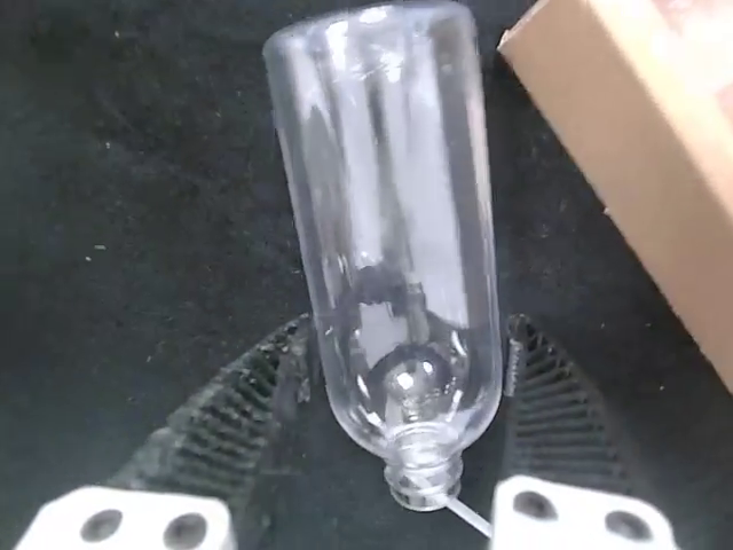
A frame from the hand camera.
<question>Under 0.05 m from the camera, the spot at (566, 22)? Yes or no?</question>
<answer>no</answer>
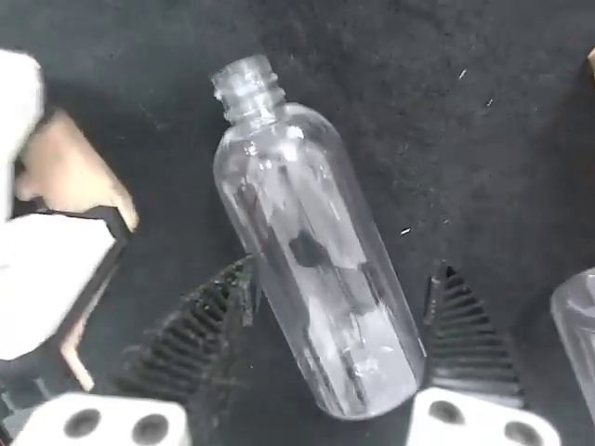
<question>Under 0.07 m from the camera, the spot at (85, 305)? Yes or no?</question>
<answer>no</answer>
